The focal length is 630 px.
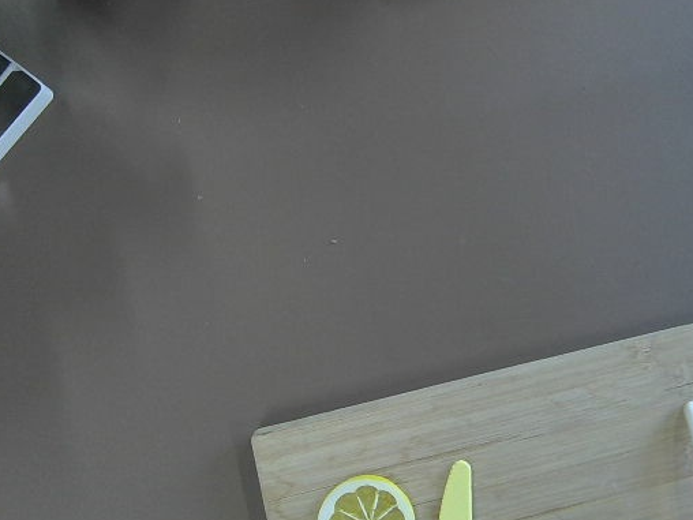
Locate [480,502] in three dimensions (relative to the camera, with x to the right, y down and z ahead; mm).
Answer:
(80, 145, 378)

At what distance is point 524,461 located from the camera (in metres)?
0.381

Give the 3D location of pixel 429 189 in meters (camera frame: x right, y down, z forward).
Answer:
(0.054, -0.047, 0.415)

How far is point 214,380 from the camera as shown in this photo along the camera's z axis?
0.404 meters

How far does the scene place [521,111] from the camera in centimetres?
42.0

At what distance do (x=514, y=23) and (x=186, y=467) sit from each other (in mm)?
360

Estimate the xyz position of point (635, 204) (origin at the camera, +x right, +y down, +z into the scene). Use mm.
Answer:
(192, -37, 412)

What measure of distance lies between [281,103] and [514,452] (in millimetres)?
267

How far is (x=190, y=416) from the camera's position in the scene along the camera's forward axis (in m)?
0.401

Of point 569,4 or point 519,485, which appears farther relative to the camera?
point 569,4

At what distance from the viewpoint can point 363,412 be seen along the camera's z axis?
1.265 feet

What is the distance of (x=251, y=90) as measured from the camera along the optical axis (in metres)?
0.423

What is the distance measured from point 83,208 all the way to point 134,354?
10.0cm

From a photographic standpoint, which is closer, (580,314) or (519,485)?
(519,485)

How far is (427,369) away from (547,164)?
15.7 centimetres

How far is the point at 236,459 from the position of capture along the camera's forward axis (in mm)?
398

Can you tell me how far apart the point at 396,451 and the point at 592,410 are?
0.123 meters

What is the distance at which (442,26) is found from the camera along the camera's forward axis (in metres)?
0.426

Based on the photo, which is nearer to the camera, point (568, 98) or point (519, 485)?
point (519, 485)

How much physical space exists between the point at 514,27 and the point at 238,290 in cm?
25.6

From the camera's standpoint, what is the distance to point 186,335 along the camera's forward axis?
0.407 meters
